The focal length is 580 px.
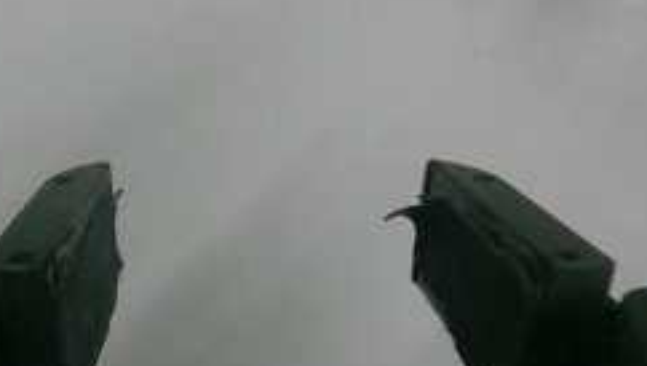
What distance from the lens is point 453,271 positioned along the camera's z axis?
100 millimetres

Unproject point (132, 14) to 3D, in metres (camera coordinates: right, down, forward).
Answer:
(-0.064, -0.057, 0.190)

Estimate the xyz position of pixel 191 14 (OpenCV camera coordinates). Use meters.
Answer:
(-0.045, -0.057, 0.195)

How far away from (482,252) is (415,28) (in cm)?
14.0

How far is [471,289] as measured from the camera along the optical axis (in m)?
0.094

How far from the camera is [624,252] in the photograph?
0.202 metres

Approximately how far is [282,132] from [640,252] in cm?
12.2

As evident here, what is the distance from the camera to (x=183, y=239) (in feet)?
0.547

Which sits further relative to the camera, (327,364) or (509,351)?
(327,364)

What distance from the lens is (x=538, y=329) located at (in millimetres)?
80

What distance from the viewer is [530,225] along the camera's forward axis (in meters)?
0.089

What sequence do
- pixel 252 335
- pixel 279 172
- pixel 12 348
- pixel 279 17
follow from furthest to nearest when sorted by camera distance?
pixel 279 17 → pixel 279 172 → pixel 252 335 → pixel 12 348

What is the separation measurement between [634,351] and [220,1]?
0.550 feet

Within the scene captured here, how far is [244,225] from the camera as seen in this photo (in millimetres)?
173

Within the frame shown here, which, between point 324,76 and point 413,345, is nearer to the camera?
point 413,345

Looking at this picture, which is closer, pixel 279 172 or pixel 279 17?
pixel 279 172

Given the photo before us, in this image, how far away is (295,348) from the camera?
16.4 cm

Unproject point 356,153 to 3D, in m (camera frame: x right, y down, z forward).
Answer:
(0.010, -0.009, 0.192)

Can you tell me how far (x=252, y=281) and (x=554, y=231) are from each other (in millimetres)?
98

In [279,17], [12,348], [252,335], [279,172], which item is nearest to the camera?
[12,348]

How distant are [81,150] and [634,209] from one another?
181mm

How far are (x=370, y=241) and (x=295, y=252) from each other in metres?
0.024

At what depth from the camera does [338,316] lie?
17.1 cm
